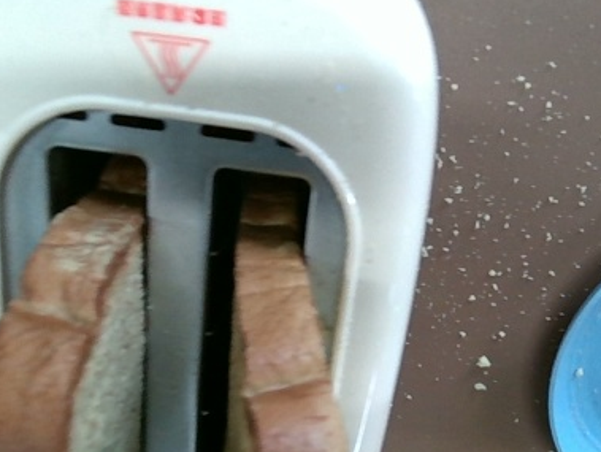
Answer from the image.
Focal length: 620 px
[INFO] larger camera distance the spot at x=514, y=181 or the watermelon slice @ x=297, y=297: No watermelon slice in this image
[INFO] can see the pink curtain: No
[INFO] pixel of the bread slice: x=289, y=413
